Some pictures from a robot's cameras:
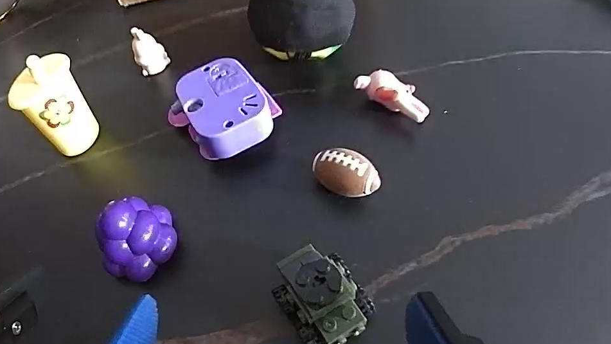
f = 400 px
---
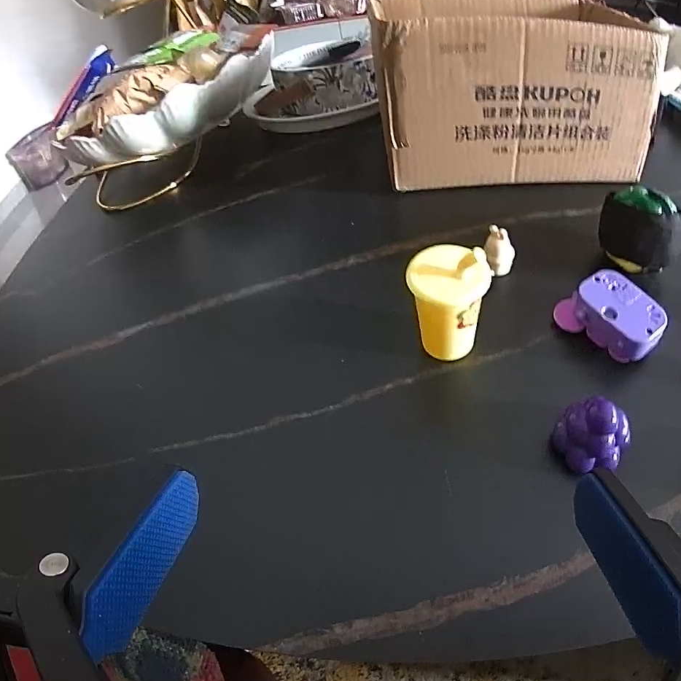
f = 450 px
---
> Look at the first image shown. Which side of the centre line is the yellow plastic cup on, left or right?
Left.
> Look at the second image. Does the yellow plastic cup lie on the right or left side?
Right.
